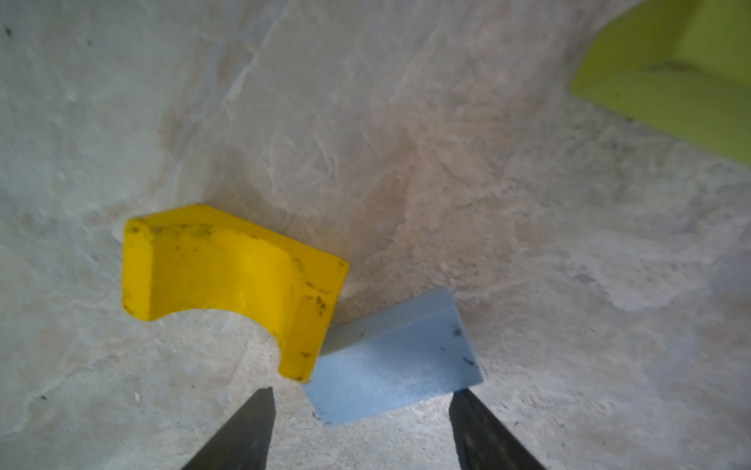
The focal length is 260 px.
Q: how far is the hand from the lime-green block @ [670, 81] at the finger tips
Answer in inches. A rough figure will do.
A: About 4 in straight-line.
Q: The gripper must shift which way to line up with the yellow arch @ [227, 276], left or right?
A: Easy: left.
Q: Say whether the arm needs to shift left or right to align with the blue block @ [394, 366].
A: Right, judging by the image.
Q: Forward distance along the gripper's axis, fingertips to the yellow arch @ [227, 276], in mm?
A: 14 mm forward.
